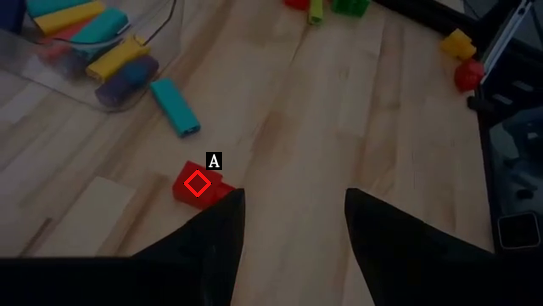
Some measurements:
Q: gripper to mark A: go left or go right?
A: Left.
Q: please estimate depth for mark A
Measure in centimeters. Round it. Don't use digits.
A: Twenty-six centimetres.
